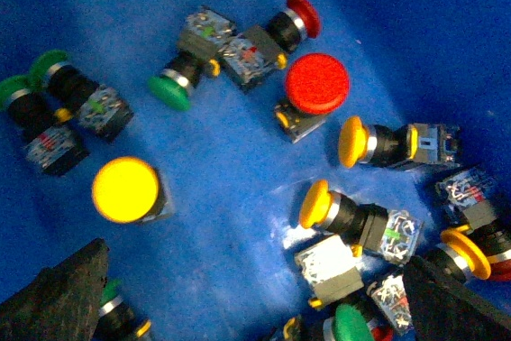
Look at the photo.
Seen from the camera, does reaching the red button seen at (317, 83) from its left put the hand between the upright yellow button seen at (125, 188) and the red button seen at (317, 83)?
yes
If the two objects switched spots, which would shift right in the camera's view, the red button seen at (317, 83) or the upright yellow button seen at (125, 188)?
the upright yellow button
